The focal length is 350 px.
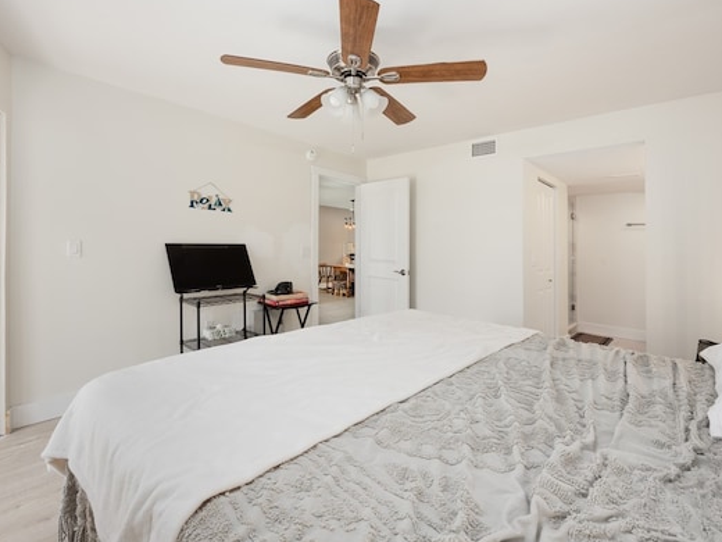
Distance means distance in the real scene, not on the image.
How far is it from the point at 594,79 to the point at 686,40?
1.68 ft

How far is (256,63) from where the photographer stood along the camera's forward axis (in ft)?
5.44

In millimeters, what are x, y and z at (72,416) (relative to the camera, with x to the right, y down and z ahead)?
(-1040, 520, 1232)

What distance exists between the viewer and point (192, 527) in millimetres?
702

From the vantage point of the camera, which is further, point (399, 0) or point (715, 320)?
point (715, 320)

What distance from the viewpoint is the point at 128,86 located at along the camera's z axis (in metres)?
2.63

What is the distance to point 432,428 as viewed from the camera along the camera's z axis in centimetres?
109

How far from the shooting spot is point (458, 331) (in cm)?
225

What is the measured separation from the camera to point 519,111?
3.18m

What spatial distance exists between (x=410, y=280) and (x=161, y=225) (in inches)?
112

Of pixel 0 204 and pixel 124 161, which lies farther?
pixel 124 161

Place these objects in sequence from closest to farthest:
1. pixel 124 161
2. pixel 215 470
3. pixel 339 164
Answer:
pixel 215 470, pixel 124 161, pixel 339 164

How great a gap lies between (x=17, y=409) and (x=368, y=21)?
3.16 metres

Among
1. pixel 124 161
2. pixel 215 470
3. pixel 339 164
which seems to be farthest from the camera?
pixel 339 164

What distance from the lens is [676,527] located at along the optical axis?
0.74 meters

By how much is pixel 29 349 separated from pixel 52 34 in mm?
2018

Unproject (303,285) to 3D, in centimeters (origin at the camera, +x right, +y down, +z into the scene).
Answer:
(-69, 16, 411)

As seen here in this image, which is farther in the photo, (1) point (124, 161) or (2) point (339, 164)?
(2) point (339, 164)

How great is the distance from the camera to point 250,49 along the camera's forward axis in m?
2.12

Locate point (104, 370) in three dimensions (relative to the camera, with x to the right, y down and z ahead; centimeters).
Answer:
(-197, 76, 263)

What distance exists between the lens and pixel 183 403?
1.15 meters

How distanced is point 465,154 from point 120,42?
331 centimetres

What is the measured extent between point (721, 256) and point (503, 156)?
1.91 meters
